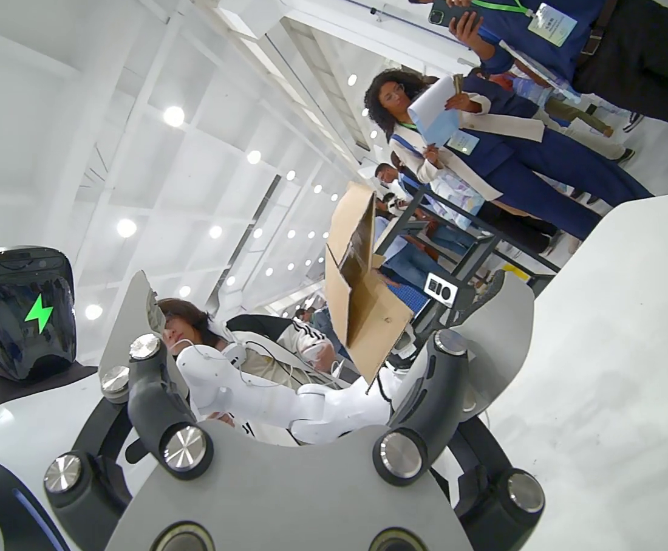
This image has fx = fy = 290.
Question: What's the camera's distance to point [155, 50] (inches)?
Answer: 100.4 inches from the camera.

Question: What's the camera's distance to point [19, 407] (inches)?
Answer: 13.7 inches from the camera.

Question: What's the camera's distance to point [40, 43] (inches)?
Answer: 70.7 inches from the camera.

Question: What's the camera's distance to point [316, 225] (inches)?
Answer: 253.0 inches from the camera.

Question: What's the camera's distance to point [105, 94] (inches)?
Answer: 91.8 inches from the camera.

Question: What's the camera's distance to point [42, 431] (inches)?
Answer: 12.3 inches from the camera.

